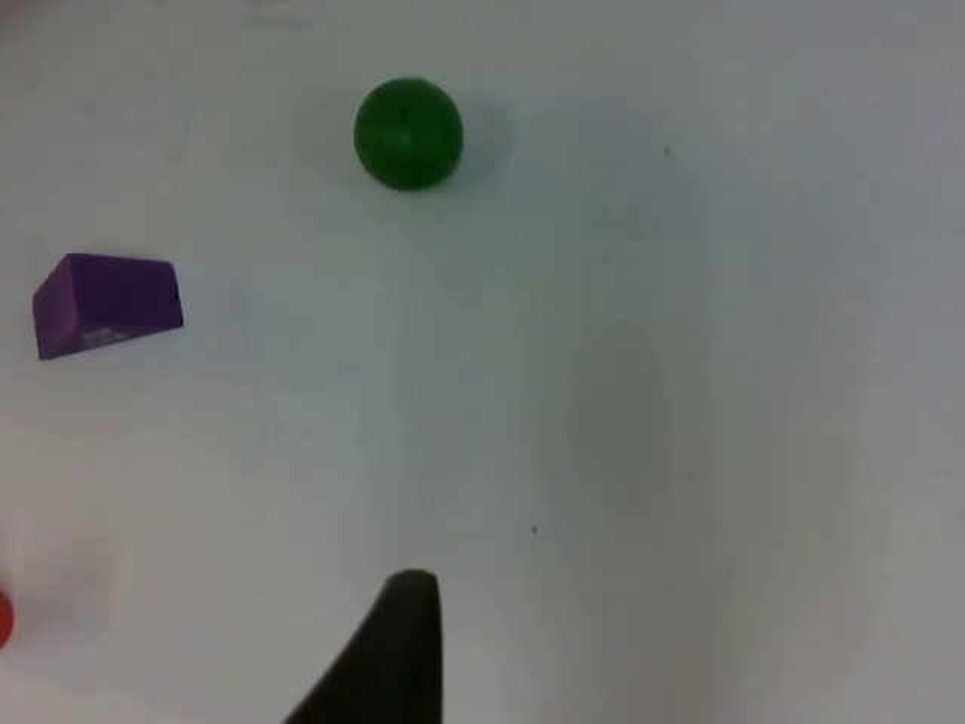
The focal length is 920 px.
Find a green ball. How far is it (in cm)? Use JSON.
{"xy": [407, 121], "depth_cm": 35.6}
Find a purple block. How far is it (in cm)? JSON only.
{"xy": [98, 300], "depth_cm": 35.4}
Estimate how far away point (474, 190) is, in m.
0.39
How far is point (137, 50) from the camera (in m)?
0.41
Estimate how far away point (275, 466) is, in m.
0.36
